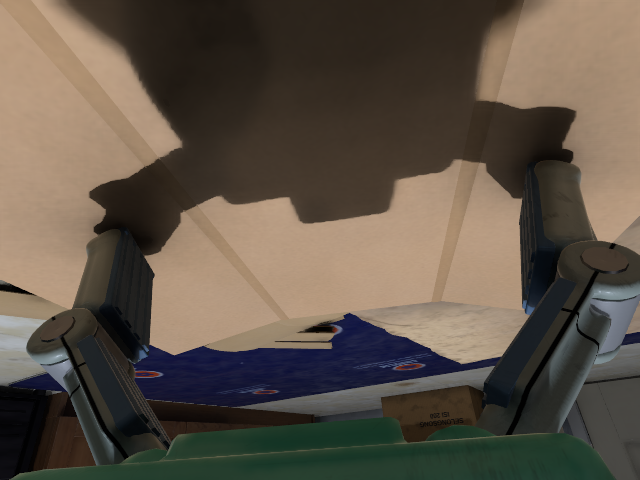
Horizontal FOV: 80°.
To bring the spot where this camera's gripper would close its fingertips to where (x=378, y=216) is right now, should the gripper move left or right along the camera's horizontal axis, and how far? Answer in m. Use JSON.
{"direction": "right", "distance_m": 0.022}

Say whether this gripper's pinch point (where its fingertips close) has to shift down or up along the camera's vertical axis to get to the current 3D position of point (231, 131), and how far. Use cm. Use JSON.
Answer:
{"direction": "up", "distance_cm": 2.4}

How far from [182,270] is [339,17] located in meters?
0.121

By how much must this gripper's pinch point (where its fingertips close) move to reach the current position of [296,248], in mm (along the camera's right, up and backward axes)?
(-10, -9, -33)

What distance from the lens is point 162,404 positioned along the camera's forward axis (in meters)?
1.462

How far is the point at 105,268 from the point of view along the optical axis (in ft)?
0.355

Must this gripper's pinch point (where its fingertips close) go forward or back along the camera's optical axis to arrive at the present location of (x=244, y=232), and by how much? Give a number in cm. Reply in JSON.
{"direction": "forward", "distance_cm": 1.9}

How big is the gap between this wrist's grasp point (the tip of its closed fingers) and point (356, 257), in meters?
0.048

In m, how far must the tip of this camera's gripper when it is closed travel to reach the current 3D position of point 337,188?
0.013

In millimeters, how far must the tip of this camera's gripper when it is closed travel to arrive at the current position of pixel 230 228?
38

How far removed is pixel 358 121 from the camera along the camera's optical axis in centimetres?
10.1

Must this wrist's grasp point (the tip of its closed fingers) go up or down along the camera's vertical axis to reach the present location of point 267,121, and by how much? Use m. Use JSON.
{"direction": "up", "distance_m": 0.026}

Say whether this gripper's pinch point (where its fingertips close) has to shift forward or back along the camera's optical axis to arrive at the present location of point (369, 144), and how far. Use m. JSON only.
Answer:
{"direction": "back", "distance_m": 0.018}

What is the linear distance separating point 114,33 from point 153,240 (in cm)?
7.9

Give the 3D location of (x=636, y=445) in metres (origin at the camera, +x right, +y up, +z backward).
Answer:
(1.320, -0.857, -1.581)

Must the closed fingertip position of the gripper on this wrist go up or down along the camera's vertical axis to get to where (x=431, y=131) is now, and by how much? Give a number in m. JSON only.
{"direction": "up", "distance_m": 0.025}

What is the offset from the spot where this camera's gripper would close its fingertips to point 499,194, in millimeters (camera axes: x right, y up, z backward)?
(62, 10, -3)

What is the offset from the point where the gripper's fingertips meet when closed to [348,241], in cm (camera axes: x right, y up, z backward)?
(1.2, -0.6, -3.1)

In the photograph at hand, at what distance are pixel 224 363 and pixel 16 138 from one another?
0.957 meters

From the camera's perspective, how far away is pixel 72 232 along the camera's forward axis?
4.95 inches
